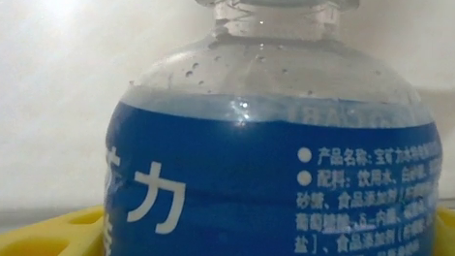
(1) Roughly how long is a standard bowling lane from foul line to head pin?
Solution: About 18 m (60 ft)
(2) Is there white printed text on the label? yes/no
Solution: Yes
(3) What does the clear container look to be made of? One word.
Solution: Plastic
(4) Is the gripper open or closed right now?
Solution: Can't tell from this view
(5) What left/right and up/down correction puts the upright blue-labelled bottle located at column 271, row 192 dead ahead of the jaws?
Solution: right: 0.0 cm, up: 3.3 cm
